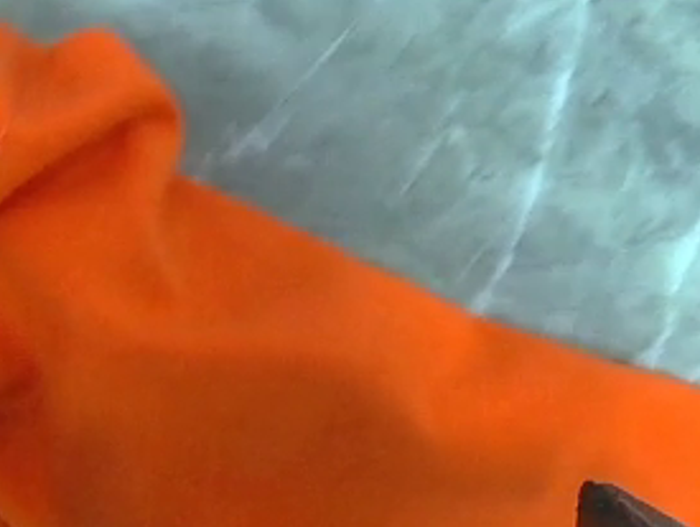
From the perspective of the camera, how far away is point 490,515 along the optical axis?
16.3cm

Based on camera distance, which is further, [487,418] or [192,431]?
[487,418]

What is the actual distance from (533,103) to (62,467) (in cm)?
8.9

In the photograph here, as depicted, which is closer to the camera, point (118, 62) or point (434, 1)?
point (118, 62)

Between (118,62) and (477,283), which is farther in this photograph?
(477,283)

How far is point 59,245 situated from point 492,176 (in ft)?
0.23

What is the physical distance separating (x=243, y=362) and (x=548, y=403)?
0.06 metres

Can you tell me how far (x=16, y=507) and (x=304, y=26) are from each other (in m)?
0.08

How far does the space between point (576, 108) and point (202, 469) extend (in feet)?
0.26

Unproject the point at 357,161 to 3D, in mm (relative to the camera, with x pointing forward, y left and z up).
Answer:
(153, -1, 15)

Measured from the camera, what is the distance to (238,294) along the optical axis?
14.0 centimetres

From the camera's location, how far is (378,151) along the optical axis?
6.05 inches

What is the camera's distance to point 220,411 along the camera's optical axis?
138 mm

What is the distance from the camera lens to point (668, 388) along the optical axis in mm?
177

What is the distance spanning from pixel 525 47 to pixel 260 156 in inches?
1.72

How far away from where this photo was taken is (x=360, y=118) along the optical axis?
0.498 ft

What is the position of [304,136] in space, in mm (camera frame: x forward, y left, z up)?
(150, 7, 18)

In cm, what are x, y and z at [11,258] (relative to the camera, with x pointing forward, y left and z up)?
(12.3, 4.2, 0.1)

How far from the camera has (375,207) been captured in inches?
6.12

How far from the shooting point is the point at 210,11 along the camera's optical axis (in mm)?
142

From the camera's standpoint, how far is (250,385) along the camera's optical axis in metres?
0.14
